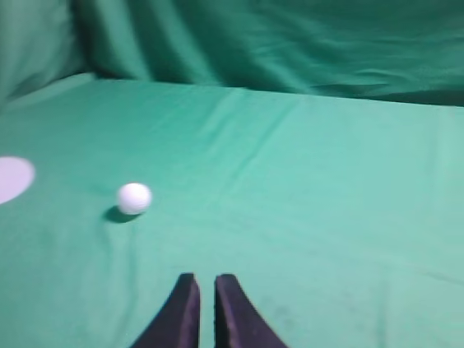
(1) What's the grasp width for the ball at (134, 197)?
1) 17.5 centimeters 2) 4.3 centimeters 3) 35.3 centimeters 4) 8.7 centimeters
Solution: 2
